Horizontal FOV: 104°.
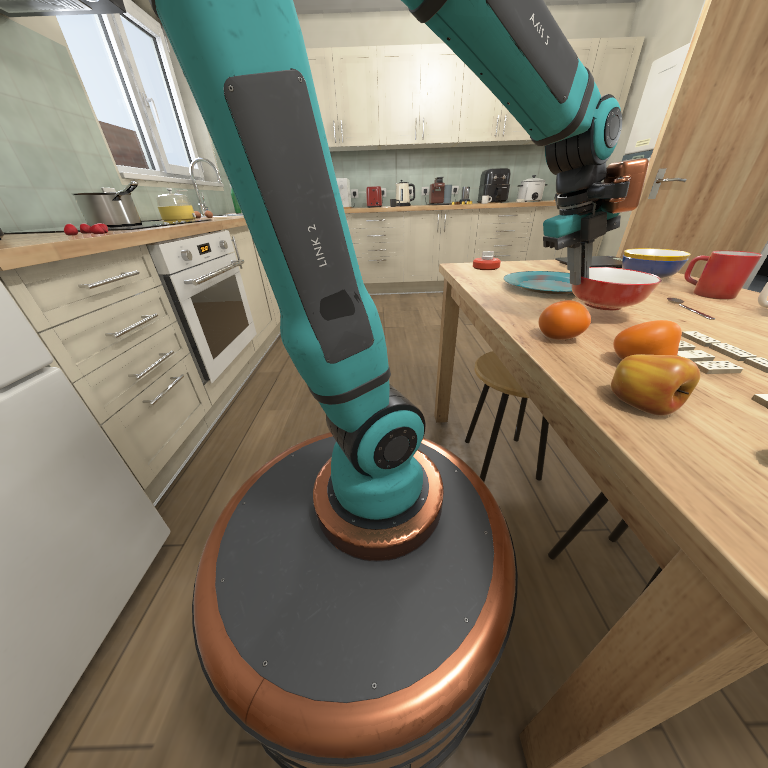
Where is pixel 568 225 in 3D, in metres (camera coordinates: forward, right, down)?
(0.514, 0.317, -0.273)

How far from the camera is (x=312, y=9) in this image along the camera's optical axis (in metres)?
2.711

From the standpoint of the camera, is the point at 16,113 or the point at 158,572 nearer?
the point at 158,572

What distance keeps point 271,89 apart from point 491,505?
67.9 centimetres

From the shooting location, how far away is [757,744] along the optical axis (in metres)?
0.612

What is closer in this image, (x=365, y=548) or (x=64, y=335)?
(x=365, y=548)

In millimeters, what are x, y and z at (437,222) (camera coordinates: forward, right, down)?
(3178, 570, -1719)

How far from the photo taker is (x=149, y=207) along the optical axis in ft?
6.063

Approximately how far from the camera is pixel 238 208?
2.695 metres

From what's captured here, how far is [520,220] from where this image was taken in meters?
3.184

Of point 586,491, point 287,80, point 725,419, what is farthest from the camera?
point 586,491

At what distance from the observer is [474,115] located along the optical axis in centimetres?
292.7

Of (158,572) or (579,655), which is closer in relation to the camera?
(579,655)

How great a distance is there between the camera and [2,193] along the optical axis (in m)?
1.125

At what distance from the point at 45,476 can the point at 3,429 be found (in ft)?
0.426

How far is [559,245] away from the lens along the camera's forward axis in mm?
530

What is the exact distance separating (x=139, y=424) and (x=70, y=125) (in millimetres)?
1519

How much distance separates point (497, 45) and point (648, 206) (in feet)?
7.349

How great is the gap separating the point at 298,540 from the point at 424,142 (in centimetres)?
372.8

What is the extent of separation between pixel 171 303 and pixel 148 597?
40.12 inches

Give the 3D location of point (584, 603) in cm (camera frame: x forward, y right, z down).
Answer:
(83.1, 55.8, 61.1)

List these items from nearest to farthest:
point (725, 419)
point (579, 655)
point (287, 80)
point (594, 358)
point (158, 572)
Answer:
1. point (287, 80)
2. point (725, 419)
3. point (594, 358)
4. point (579, 655)
5. point (158, 572)

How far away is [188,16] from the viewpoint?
20.6cm
